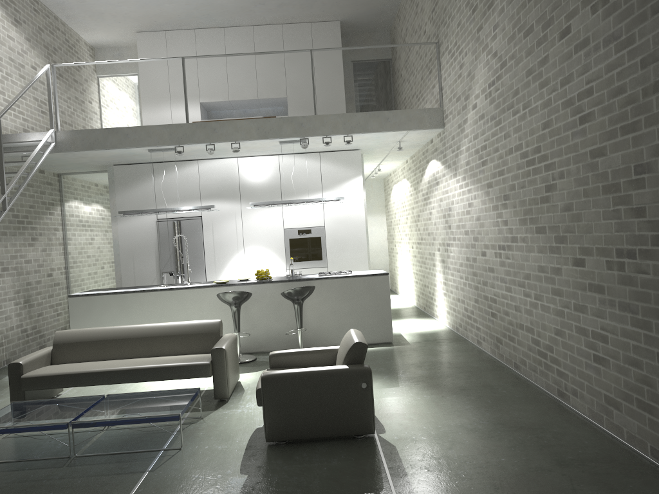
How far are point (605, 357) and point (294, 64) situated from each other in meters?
9.41

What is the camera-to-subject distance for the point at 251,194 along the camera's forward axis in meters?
9.72

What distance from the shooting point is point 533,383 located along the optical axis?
541cm

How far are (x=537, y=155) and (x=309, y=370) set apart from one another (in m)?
2.73

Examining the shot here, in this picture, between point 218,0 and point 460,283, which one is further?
point 218,0

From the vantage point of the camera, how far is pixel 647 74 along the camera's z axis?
3331 millimetres

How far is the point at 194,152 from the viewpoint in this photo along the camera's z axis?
8.94 m

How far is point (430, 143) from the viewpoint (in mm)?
9324

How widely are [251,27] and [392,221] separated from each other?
565 cm

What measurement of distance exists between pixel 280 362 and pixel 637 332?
282 centimetres

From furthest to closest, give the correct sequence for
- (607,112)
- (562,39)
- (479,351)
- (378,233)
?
1. (378,233)
2. (479,351)
3. (562,39)
4. (607,112)

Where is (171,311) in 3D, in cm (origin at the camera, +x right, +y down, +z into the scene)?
(-217, 89, 782)

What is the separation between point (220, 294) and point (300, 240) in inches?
108

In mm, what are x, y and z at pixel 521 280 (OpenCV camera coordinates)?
(1886, 332, 5604)

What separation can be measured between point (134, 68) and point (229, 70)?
2350 mm

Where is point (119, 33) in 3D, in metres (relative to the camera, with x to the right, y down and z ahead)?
(-4.33, -4.39, 11.75)

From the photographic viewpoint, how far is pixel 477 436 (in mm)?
4175

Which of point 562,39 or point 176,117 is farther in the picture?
point 176,117

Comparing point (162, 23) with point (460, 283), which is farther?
point (162, 23)

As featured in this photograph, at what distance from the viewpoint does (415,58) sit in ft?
33.0

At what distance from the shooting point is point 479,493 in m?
3.28

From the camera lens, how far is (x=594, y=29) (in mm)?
3899

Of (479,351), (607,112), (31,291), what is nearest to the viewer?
(607,112)
